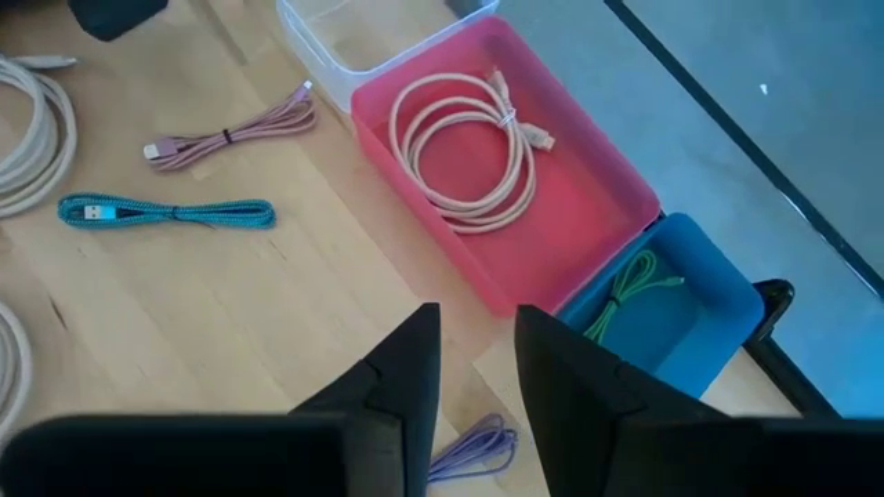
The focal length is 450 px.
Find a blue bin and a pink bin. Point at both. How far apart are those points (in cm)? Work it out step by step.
Blue bin: at (680, 329), depth ≈ 46.3 cm
Pink bin: at (529, 262), depth ≈ 45.0 cm
Gap in the image plane ≈ 17.4 cm
Depth gap = 46.3 - 45.0 = 1.3 cm
Straight-line distance = √(gap in the image plane² + depth gap²) = √(17.4² + 1.3²) = 17.4 cm
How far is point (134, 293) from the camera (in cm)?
37.1
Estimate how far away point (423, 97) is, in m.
0.46
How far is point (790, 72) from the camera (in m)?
1.86
